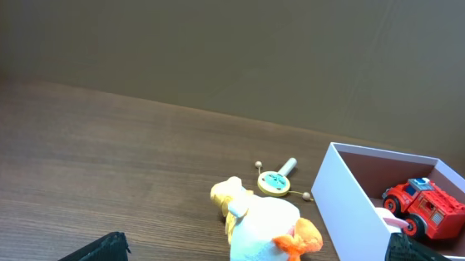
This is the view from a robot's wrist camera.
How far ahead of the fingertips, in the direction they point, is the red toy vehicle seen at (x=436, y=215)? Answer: 20.7 centimetres
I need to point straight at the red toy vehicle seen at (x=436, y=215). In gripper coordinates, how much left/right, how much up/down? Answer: right 23.3 centimetres / down 16.0 centimetres
